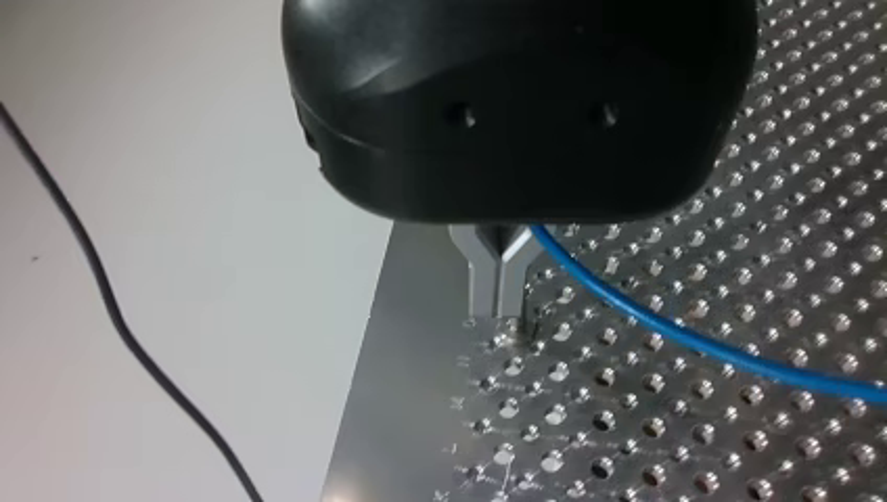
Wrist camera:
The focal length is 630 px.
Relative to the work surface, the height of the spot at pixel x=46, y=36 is 0 inches.
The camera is 11 inches above the work surface.
